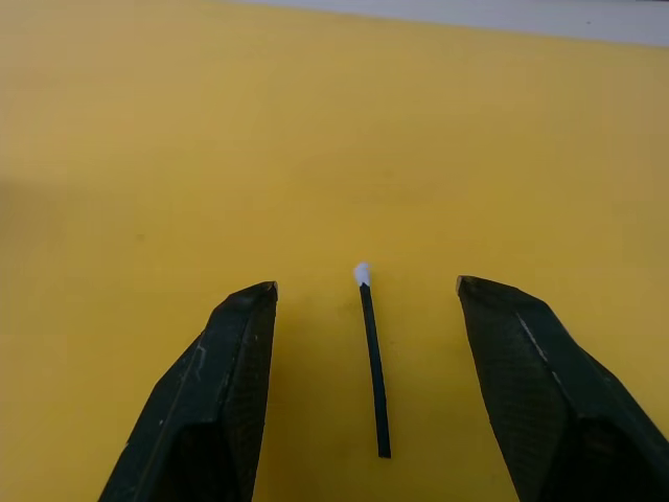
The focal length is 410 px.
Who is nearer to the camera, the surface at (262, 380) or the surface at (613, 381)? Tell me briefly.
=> The surface at (613, 381) is closer.
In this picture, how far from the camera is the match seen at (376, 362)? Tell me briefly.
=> Around 10.1 cm.
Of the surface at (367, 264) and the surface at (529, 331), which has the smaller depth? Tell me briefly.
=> The surface at (529, 331), it seems.
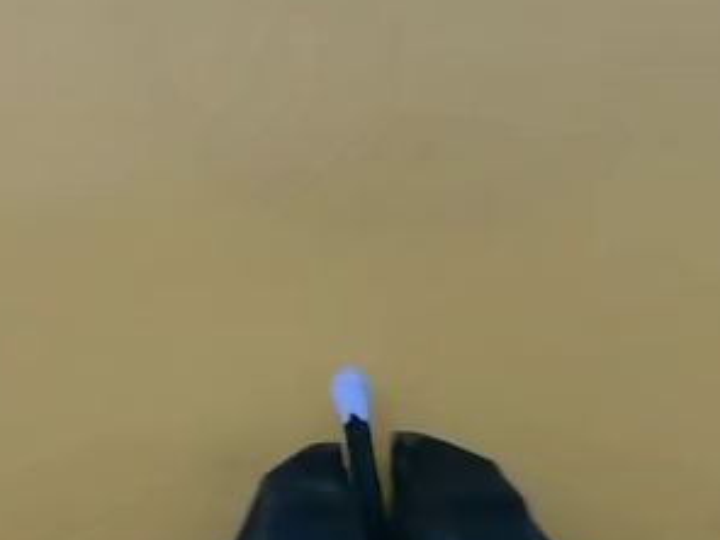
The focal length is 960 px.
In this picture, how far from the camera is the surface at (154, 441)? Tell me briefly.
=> Around 10.1 cm.
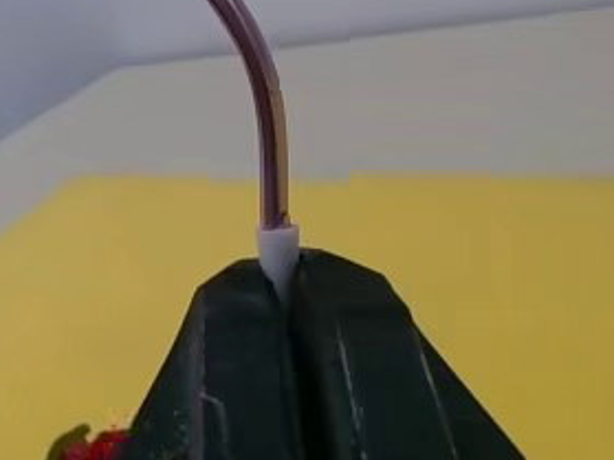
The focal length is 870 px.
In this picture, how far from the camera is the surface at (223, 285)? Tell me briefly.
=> Around 8.5 cm.
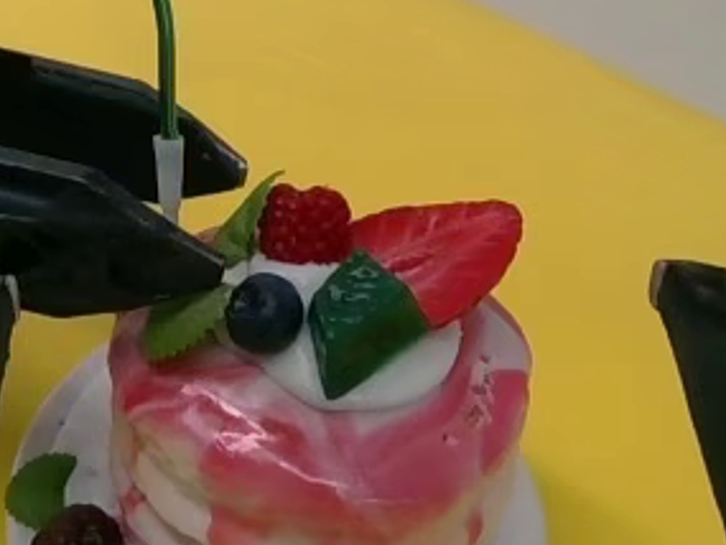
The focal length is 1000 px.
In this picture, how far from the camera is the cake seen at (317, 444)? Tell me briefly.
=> Around 17.6 cm.
